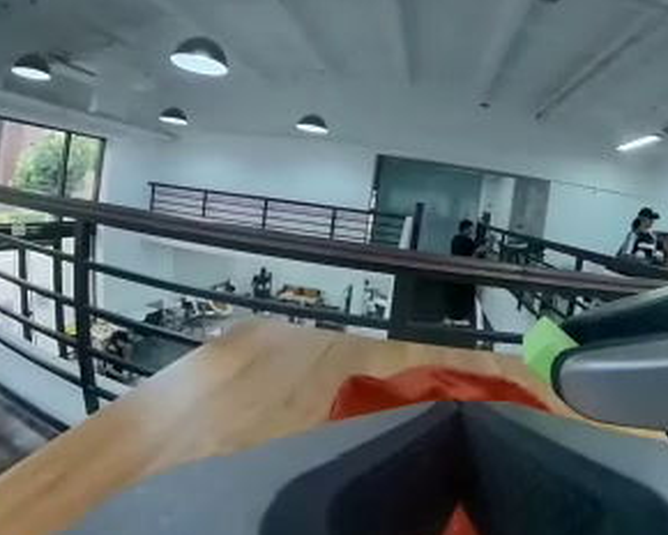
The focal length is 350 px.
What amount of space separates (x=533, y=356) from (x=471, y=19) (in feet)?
15.890

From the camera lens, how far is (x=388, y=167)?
6868mm

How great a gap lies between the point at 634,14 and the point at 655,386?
14.437ft

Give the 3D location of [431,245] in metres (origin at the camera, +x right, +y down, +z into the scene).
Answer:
(1.963, -0.436, 6.933)

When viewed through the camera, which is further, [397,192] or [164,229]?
[397,192]

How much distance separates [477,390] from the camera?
263 mm

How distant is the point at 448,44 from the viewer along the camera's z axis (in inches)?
167.58

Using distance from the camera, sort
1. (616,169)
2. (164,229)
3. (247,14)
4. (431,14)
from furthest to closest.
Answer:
1. (616,169)
2. (247,14)
3. (431,14)
4. (164,229)

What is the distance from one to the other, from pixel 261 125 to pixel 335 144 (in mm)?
1557

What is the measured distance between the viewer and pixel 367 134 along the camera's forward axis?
662.2 cm

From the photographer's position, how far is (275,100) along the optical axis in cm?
682.3

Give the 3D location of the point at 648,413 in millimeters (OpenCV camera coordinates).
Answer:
(99, 54, 82)

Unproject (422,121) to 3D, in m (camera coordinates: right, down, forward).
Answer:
(1.610, -2.863, 6.294)

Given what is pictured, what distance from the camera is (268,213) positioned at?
7610mm

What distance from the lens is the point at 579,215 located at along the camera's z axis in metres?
5.506

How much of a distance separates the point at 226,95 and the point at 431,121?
4273 mm

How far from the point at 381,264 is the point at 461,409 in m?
0.965

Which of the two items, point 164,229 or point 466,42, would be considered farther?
point 466,42

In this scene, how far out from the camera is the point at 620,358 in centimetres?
8.9

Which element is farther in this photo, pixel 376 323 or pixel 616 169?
pixel 616 169

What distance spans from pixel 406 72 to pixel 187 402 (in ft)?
20.502

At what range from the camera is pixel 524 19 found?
3.061 meters

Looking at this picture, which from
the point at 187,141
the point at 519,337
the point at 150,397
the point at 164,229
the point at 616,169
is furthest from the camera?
the point at 187,141
